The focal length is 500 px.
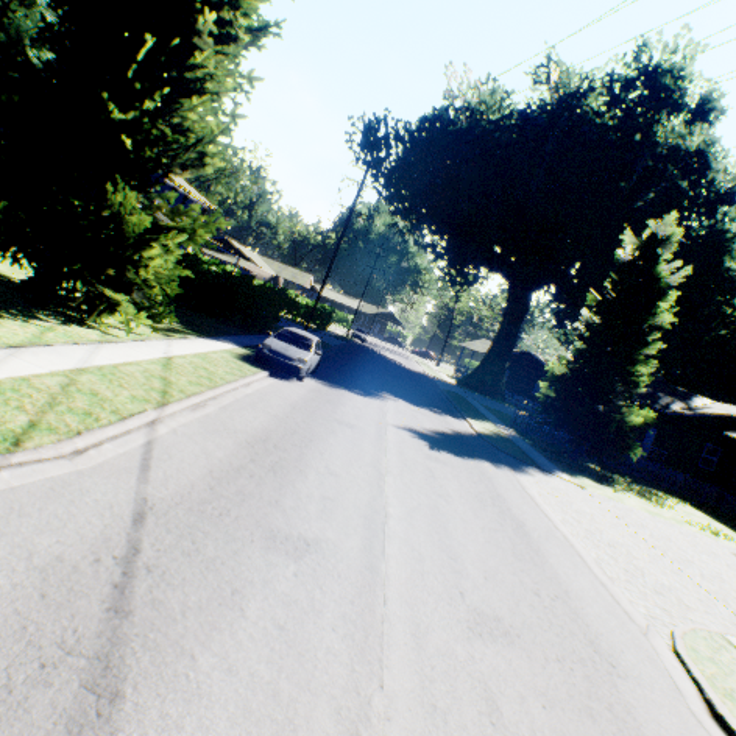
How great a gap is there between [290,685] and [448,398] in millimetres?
30075

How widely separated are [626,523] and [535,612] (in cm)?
1049

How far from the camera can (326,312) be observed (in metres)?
58.5

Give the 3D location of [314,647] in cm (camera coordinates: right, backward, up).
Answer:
(-49, -488, -256)

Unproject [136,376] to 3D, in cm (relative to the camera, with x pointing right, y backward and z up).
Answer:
(-494, -1087, -13)

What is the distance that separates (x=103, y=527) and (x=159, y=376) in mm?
6654

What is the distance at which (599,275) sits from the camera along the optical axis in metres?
44.4

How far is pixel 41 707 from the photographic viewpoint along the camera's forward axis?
3377 mm

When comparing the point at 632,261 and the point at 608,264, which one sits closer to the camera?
the point at 632,261

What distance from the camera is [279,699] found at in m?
4.15

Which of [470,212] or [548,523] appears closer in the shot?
[548,523]

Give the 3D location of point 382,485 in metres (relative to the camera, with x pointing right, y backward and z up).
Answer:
(0.32, -10.33, -2.33)

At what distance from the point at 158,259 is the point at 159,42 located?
5.95 meters

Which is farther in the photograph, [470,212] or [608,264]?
[470,212]

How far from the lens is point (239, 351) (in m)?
19.4

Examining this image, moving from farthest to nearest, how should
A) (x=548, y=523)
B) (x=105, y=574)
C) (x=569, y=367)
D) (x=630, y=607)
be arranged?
(x=569, y=367) > (x=548, y=523) > (x=630, y=607) > (x=105, y=574)

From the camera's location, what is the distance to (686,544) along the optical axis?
53.6ft

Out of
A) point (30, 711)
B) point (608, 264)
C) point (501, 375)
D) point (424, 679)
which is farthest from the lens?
point (501, 375)

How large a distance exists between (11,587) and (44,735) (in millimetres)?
1407

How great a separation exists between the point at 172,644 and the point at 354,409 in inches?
518

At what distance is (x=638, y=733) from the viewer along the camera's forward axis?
18.2 feet

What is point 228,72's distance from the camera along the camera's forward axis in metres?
15.4

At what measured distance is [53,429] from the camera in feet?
22.8
